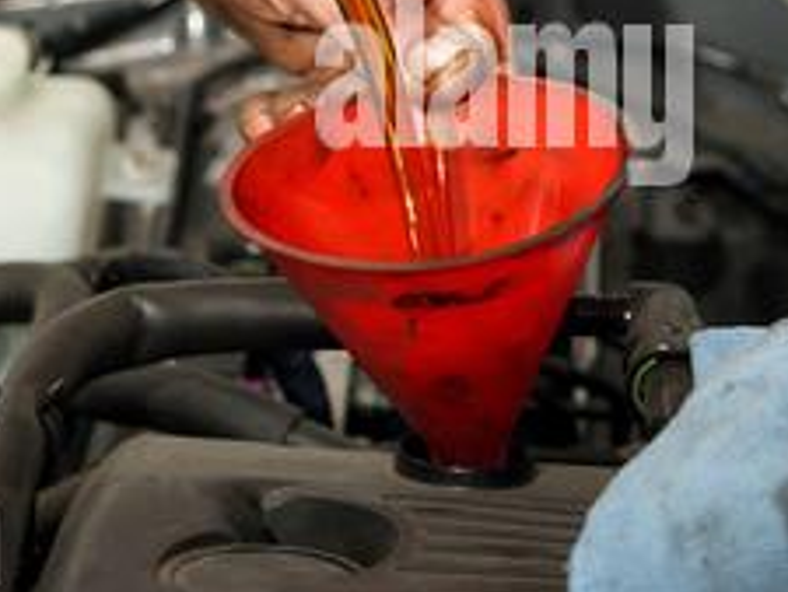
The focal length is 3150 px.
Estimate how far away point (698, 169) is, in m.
1.515
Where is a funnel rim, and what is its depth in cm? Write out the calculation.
Position in the image: (425, 264)
Opposite edges: (239, 232), (618, 194)
Span in pixels = √((618 − 239)² + (232 − 194)²) = 381 px
Physical span ≈ 12.6 cm
Distance from the camera = focal length × physical span / span in pixels = 3150 × 12.6 / 381 = 104.2 cm
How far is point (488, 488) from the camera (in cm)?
111.0
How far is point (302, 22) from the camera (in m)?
1.316
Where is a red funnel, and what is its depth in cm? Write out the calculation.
Position in the image: (443, 303)
Opposite edges: (302, 292), (614, 194)
Span in pixels = √((614 − 302)² + (292 − 194)²) = 327 px
Physical span ≈ 11.5 cm
Distance from the camera = focal length × physical span / span in pixels = 3150 × 11.5 / 327 = 110.8 cm
